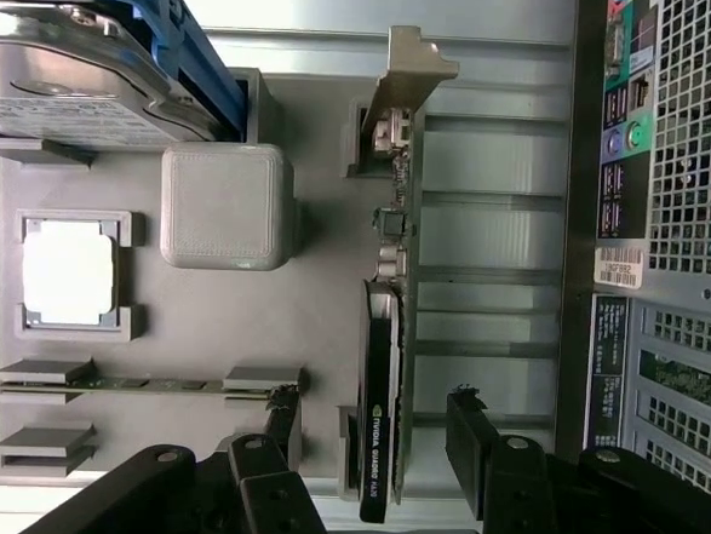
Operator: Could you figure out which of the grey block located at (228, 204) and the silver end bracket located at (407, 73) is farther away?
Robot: the silver end bracket
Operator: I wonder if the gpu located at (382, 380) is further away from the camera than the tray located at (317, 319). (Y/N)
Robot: N
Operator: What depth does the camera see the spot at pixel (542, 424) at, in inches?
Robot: 10.2 inches
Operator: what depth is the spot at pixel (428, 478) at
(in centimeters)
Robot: 26.1 centimeters
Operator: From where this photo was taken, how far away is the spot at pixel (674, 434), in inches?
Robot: 8.2 inches
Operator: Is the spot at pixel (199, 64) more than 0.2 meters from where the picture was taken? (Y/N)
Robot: N
